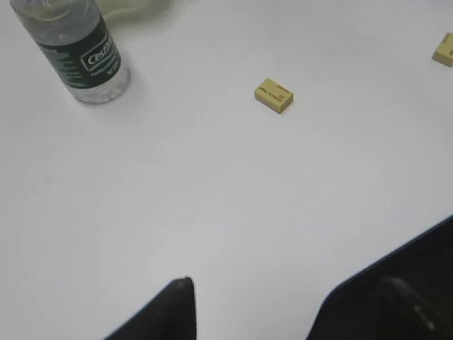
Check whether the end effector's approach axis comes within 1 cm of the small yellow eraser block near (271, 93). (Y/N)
N

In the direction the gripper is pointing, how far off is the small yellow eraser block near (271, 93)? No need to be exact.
31 cm

